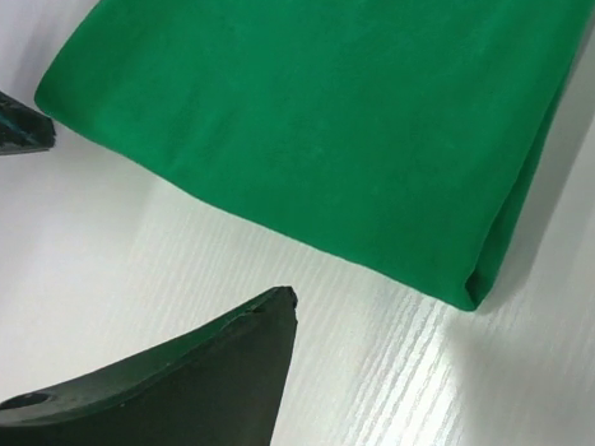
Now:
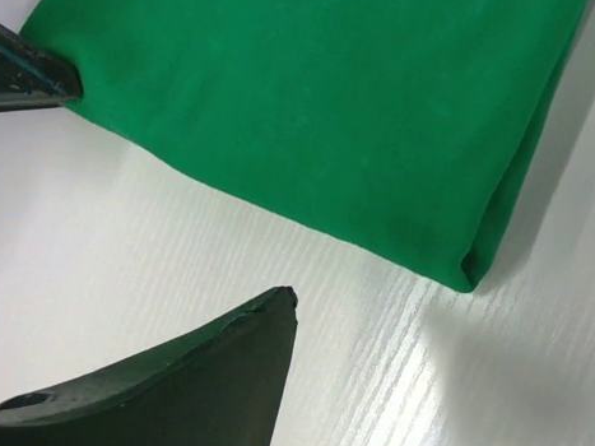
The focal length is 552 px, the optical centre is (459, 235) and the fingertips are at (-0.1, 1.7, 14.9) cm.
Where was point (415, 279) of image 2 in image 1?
[421, 299]
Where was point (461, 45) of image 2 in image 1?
[464, 81]
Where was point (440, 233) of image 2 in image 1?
[445, 256]
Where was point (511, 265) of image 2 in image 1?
[511, 285]
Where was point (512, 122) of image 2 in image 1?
[512, 155]
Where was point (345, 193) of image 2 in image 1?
[357, 218]
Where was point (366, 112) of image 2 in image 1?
[375, 143]
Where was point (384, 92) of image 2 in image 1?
[392, 124]
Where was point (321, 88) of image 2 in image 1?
[333, 121]
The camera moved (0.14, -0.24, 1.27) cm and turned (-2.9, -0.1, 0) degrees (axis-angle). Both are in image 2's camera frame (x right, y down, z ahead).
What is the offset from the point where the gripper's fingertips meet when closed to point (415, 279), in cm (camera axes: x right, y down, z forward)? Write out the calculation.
In image 1: (421, 299)
Lens distortion: small
With the camera's turn undone = (421, 299) rotated by (2.9, 0.1, 0) degrees = (422, 271)
Parallax in y = 271 - 279 = -8 px, too small to triangulate
Depth by eye ≈ 19.7 cm
Right of the camera = (x - centre x) · depth / focal length = (415 - 459) · 19.7 / 552 = -1.6 cm
Down from the camera = (y - centre y) · depth / focal length = (279 - 235) · 19.7 / 552 = 1.6 cm
From the fingertips = (right, down, depth) - fingertips = (-1.6, 1.6, 19.7) - (-0.1, 1.7, 14.9) = (-1.5, -0.1, 4.8) cm
Would the fingertips close on that exact spot? no
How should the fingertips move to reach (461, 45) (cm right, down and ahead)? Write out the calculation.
In image 1: (464, 81)
Lens distortion: small
With the camera's turn undone = (464, 81) rotated by (2.9, 0.1, 0) degrees = (465, 50)
Parallax in y = 50 - 45 = 5 px, too small to triangulate
Depth by eye ≈ 19.3 cm
Right of the camera = (x - centre x) · depth / focal length = (461 - 459) · 19.3 / 552 = 0.1 cm
Down from the camera = (y - centre y) · depth / focal length = (45 - 235) · 19.3 / 552 = -6.6 cm
From the fingertips = (right, down, depth) - fingertips = (0.1, -6.6, 19.3) - (-0.1, 1.7, 14.9) = (0.2, -8.3, 4.4) cm
Would the fingertips close on that exact spot? no
